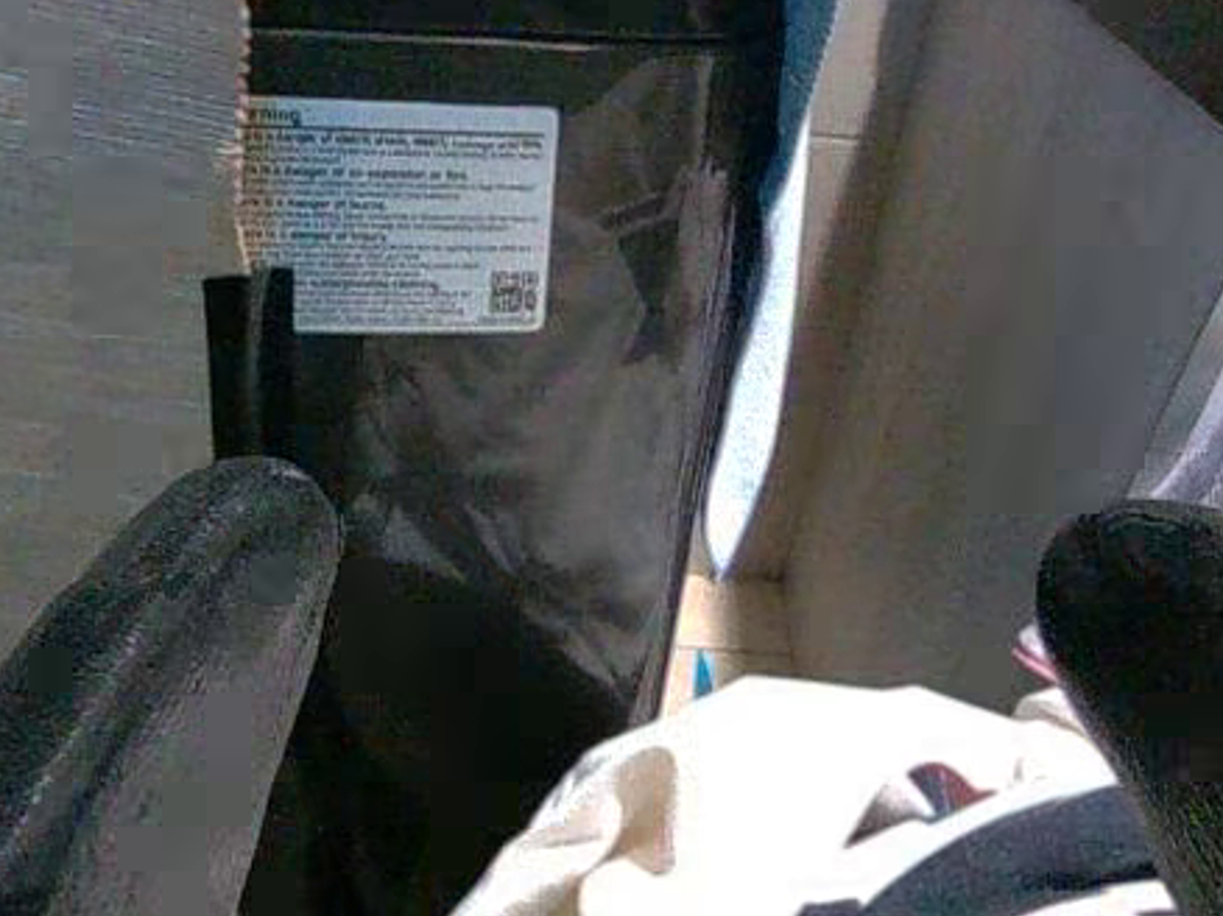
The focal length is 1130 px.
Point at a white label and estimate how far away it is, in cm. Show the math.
Location: (406, 210)
Opposite edges: (245, 212), (552, 224)
Size in pixels = √((552 - 245)² + (224 - 212)²) = 307 px
Actual size ≈ 6.1 cm
Depth = focal length · actual size / size in pixels = 1130 · 6.1 / 307 = 22.5 cm
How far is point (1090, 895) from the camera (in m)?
0.170
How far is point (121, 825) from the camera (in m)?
0.062
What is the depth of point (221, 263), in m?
0.215
